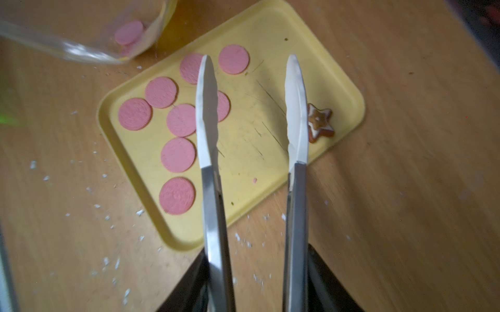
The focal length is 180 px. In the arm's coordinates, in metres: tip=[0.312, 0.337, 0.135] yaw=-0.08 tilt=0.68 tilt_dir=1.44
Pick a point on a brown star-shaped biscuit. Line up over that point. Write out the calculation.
Brown star-shaped biscuit: at (319, 122)
Going straight down, the gripper lands at: (249, 221)
Error right in the image ≈ 0.087 m
Error up in the image ≈ 0.114 m
Image right, in the arm's axes = (cos(yaw), sin(yaw)) = (cos(-0.08), sin(-0.08)) = (0.997, -0.080)
Image up, in the arm's axes = (-sin(yaw), cos(yaw)) = (0.080, 0.997)
Move = error right * image right + error up * image up = 0.087 * (0.997, -0.080) + 0.114 * (0.080, 0.997) = (0.096, 0.107) m
Target = tip + move = (0.312, 0.337) + (0.096, 0.107) = (0.408, 0.444) m
Distance to move = sqrt(0.096^2 + 0.107^2) = 0.144 m
Already lined up (within 0.02 m)? 0.144 >= 0.02, so no
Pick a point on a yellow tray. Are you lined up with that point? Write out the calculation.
Yellow tray: at (270, 40)
Going straight down, the gripper lands at: (249, 221)
Error right in the image ≈ 0.027 m
Error up in the image ≈ 0.239 m
Image right, in the arm's axes = (cos(yaw), sin(yaw)) = (cos(-0.08), sin(-0.08)) = (0.997, -0.080)
Image up, in the arm's axes = (-sin(yaw), cos(yaw)) = (0.080, 0.997)
Move = error right * image right + error up * image up = 0.027 * (0.997, -0.080) + 0.239 * (0.080, 0.997) = (0.046, 0.236) m
Target = tip + move = (0.312, 0.337) + (0.046, 0.236) = (0.358, 0.573) m
Distance to move = sqrt(0.046^2 + 0.236^2) = 0.240 m
Lined up (within 0.02 m)? 0.240 >= 0.02, so no
